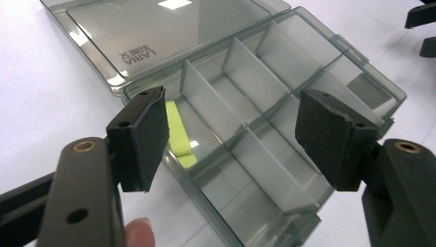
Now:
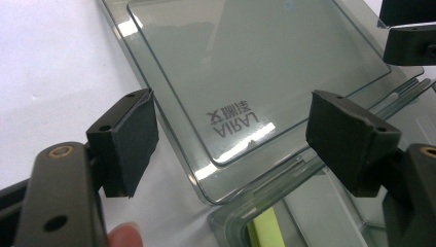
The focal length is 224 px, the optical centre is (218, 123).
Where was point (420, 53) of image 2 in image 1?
out of view
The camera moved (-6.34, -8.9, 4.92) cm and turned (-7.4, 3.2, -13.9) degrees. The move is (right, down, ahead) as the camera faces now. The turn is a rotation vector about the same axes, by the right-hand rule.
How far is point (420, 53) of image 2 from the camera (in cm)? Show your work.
Match in image 1: out of view, so can't triangulate
Depth ≈ 13.5 cm
